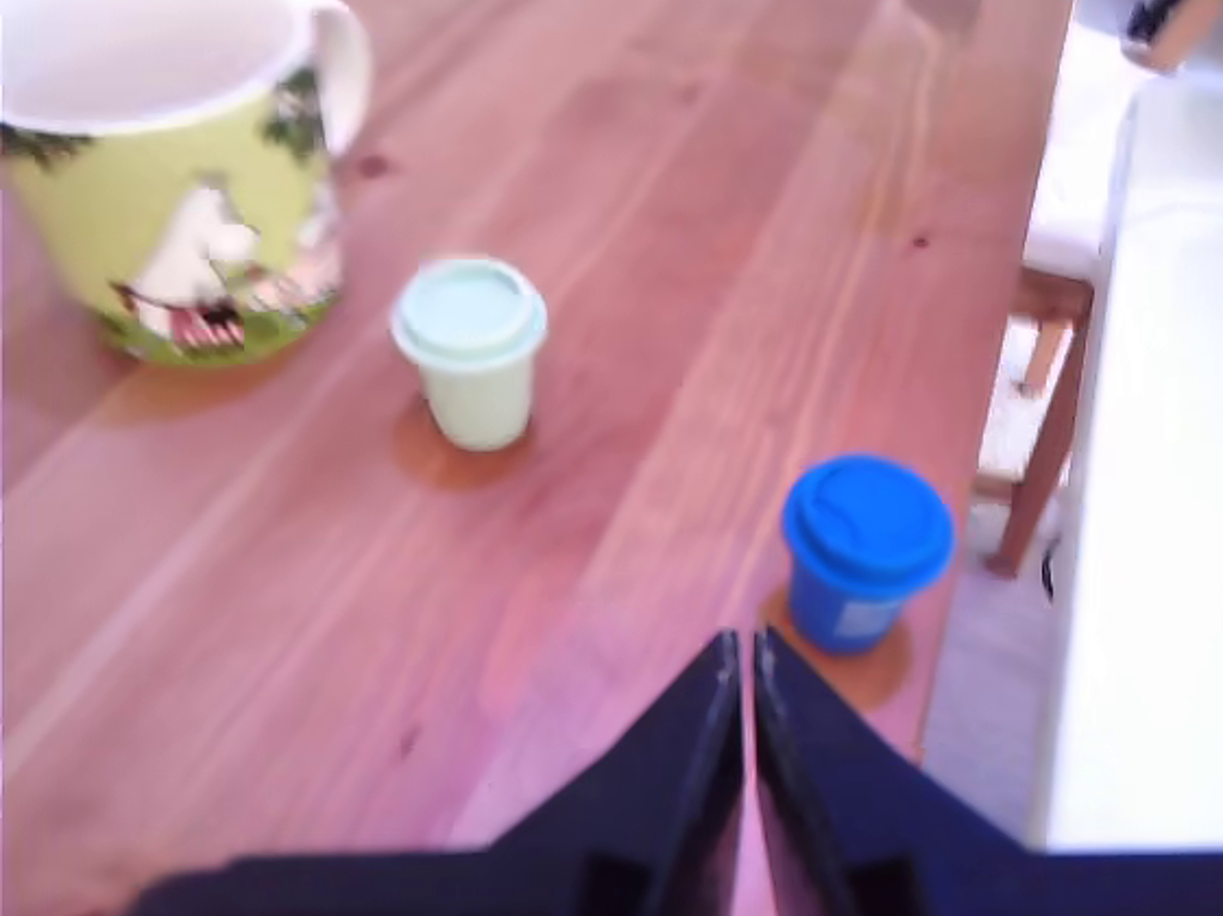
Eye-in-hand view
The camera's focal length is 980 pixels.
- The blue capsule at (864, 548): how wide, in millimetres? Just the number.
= 34
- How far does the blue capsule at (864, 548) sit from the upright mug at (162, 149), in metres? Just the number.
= 0.175
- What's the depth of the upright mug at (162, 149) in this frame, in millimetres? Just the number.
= 217
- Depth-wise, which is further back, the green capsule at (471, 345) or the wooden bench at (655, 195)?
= wooden bench
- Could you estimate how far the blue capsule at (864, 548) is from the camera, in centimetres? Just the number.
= 20.2
